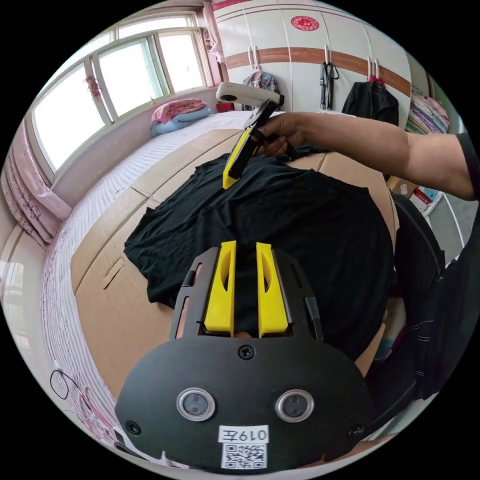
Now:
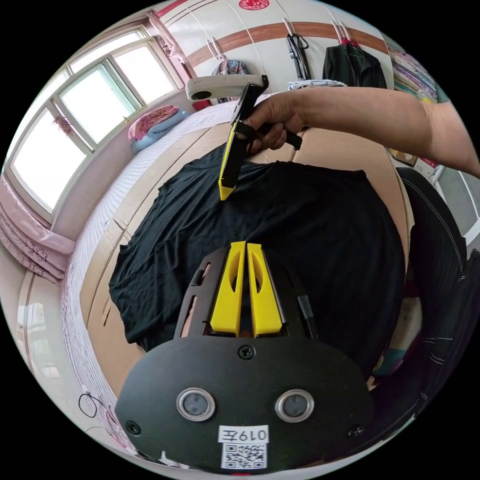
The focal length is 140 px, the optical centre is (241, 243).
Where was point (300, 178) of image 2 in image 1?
[327, 184]
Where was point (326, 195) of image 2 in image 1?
[344, 198]
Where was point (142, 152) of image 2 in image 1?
[163, 136]
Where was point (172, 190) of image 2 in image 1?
[212, 171]
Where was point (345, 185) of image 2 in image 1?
[355, 194]
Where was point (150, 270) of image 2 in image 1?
[191, 230]
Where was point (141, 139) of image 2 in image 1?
[165, 124]
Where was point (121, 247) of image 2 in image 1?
[148, 209]
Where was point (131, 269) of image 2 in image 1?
[161, 230]
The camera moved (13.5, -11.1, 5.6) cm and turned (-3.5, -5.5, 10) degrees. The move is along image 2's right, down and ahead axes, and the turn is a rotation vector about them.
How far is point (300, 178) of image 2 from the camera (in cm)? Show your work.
Same point in image 1: (327, 184)
Lens distortion: too large to triangulate
Estimated depth ≈ 27.1 cm
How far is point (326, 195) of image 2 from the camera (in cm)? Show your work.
Same point in image 1: (344, 198)
Lens distortion: too large to triangulate
Estimated depth ≈ 24.2 cm
